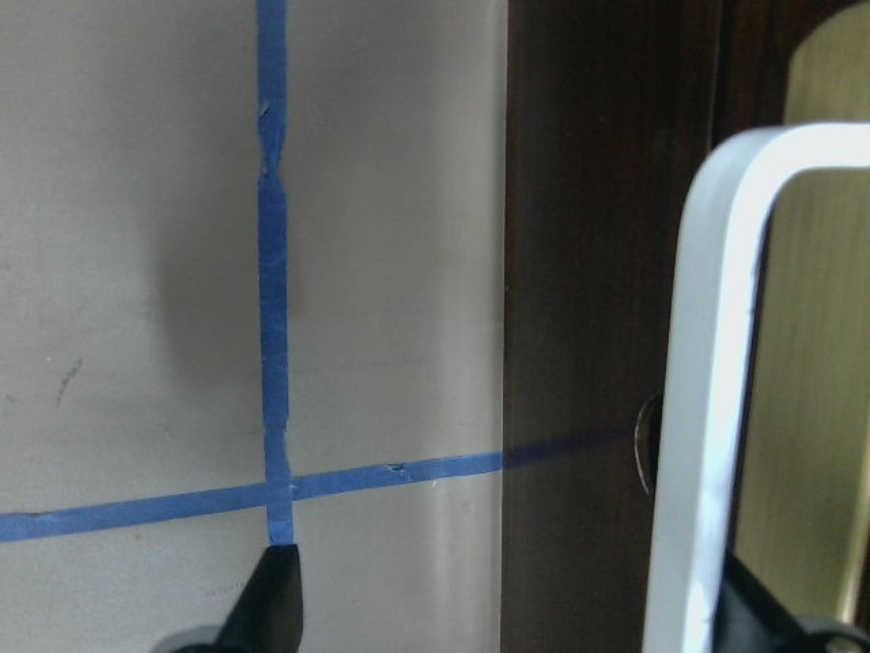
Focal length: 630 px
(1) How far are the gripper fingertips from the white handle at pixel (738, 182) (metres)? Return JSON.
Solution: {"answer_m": 0.105}
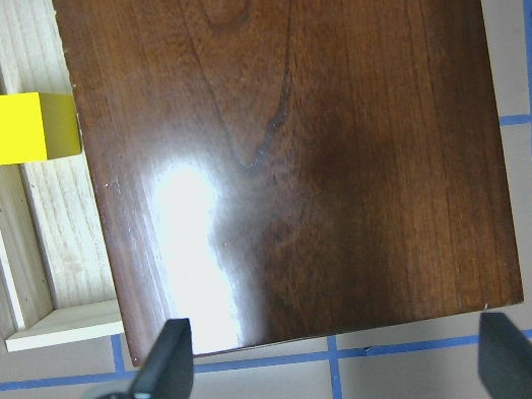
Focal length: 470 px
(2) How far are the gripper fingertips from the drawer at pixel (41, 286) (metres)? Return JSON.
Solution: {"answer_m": 0.326}
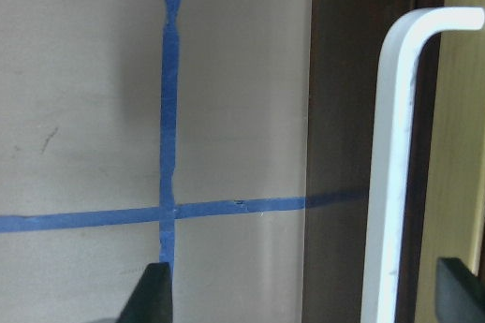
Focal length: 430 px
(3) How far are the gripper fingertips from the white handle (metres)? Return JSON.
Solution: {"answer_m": 0.092}
